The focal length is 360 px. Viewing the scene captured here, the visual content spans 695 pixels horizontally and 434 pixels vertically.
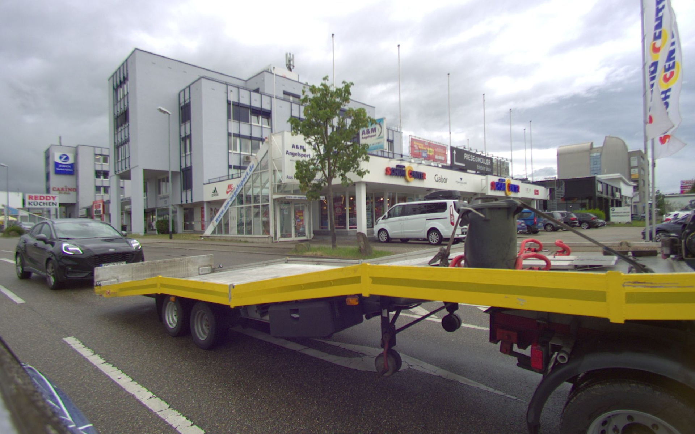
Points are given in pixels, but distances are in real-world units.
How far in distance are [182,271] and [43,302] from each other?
2488 mm

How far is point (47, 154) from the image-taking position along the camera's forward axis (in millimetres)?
72621

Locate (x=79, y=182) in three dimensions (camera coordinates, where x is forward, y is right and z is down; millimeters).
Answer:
(69788, -50681, -6249)

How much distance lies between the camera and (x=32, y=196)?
167 feet

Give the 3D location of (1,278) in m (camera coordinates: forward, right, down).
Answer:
(9.48, -8.94, 1.60)

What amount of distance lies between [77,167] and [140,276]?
80386 mm

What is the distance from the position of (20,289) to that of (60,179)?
7868 centimetres

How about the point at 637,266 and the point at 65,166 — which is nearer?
the point at 637,266

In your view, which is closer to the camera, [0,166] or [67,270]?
[67,270]

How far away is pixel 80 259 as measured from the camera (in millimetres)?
7609

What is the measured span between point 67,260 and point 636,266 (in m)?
9.20

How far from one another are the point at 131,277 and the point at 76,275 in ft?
7.19

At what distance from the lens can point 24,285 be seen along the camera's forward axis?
8.33 metres

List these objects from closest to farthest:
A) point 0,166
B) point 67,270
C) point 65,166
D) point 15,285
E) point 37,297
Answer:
point 37,297, point 67,270, point 15,285, point 0,166, point 65,166

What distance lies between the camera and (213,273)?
7.51m

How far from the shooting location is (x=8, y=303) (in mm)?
6554

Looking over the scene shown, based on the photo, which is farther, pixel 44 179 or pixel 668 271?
pixel 44 179

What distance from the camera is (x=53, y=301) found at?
6.65m

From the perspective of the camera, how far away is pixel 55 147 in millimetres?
69666

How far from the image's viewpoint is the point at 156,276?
6.63 m

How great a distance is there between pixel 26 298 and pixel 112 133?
3848 cm

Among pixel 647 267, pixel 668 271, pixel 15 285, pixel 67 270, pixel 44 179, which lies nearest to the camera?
pixel 668 271

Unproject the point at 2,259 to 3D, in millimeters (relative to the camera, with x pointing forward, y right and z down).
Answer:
(14221, -13377, 1693)
